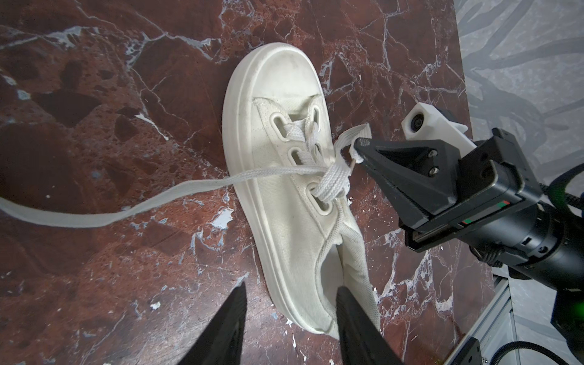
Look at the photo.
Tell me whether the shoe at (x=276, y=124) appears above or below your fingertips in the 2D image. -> above
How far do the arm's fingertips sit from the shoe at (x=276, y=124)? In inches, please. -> about 4.8in
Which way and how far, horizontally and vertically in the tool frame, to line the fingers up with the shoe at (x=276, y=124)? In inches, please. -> left by 0.4in, then up by 2.0in
